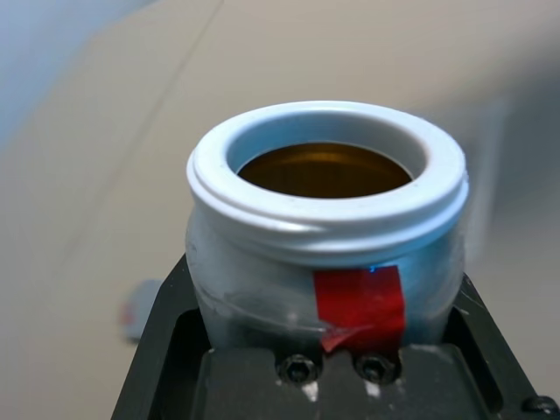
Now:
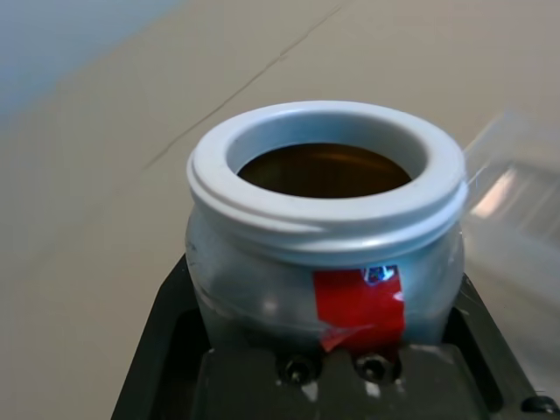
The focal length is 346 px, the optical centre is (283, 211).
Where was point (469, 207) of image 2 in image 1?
hidden
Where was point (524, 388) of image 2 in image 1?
on the gripper
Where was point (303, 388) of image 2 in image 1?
on the gripper
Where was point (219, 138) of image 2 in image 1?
on the gripper
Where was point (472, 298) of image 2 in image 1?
on the gripper
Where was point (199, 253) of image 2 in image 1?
on the gripper
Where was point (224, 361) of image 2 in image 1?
on the gripper
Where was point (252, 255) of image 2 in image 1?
on the gripper
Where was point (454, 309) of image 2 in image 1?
on the gripper
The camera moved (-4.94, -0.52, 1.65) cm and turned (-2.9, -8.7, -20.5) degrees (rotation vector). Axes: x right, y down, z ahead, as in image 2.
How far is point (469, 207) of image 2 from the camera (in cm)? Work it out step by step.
Same point in image 1: hidden, so can't triangulate
Depth ≈ 23.2 cm
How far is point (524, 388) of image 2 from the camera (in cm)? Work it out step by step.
Same point in image 1: it moves with the camera, so can't triangulate
Depth ≈ 6.2 cm
